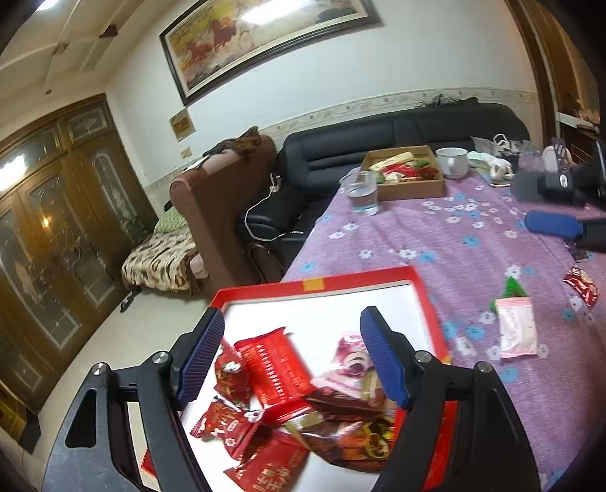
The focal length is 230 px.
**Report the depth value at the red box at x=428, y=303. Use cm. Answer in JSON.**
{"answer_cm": 20.1}

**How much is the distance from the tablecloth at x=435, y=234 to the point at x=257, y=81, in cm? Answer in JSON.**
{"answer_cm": 189.1}

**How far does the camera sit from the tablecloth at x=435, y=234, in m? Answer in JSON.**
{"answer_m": 0.321}

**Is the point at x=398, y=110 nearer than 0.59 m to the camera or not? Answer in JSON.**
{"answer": false}

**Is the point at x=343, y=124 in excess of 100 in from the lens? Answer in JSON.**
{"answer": false}

